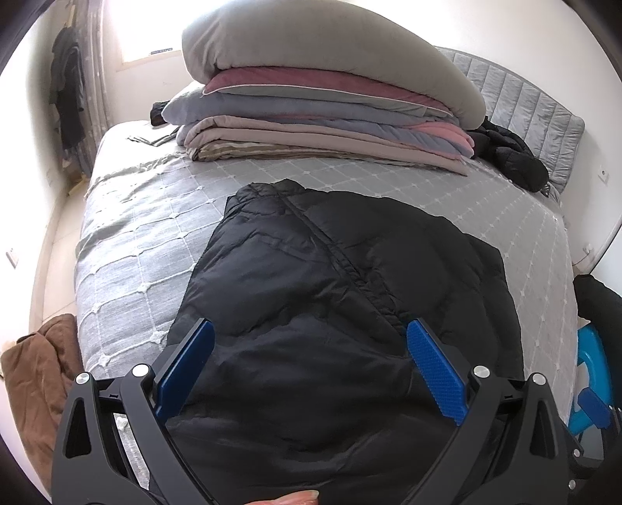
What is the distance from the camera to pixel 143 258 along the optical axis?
0.270 metres

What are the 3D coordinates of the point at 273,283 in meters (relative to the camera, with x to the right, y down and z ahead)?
(-0.022, 0.019, 0.145)

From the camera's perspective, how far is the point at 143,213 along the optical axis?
0.348 m

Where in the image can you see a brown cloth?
(35, 373)

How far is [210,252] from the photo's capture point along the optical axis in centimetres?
19.5

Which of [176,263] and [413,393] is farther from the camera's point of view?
[176,263]

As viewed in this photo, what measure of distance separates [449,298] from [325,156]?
513 mm

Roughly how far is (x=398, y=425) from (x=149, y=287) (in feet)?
0.927

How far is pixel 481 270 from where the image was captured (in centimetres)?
18.9

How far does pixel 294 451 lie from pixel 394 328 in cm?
8.9

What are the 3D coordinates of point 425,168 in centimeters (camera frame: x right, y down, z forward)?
(35.2, -25.8, 63.7)

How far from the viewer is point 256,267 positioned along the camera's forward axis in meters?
0.157

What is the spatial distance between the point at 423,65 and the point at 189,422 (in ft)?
2.489

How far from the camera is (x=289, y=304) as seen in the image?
0.445ft

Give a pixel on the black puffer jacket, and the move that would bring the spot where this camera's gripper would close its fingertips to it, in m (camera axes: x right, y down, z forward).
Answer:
(342, 295), offset (0.020, -0.010, 0.009)

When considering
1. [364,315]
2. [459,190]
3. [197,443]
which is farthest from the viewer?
[459,190]

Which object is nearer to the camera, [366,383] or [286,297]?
[366,383]

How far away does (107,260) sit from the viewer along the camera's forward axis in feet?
0.825

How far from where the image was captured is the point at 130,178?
0.446 metres
